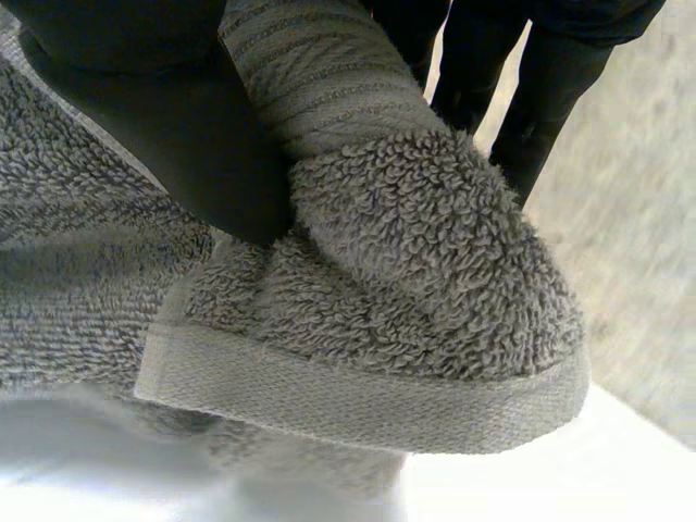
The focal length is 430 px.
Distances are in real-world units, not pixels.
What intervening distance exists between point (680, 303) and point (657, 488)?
0.258m

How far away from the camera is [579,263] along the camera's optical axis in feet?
1.968

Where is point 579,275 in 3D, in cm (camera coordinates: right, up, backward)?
(33.2, -2.6, -60.2)

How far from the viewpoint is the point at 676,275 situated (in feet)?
1.761

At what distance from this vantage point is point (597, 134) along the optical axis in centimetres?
57.5

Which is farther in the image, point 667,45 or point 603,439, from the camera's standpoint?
point 667,45

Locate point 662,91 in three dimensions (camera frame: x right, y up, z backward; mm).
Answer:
(400, 208, -532)

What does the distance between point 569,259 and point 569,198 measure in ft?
0.283

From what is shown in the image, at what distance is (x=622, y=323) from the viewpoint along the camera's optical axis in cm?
57.4

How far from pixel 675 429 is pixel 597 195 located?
31.5 centimetres

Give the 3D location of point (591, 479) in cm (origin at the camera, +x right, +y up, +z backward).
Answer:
(20.5, -18.4, -35.3)

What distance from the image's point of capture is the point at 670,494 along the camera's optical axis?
38.6 centimetres

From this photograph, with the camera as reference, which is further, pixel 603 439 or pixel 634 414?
pixel 634 414

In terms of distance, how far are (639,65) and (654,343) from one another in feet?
1.179

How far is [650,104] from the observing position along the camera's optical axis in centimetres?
54.0

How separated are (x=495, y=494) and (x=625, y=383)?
1.312 feet

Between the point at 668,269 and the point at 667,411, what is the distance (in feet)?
0.611

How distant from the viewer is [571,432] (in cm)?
40.8

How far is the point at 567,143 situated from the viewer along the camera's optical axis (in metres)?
0.597

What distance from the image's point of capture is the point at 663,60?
0.529m
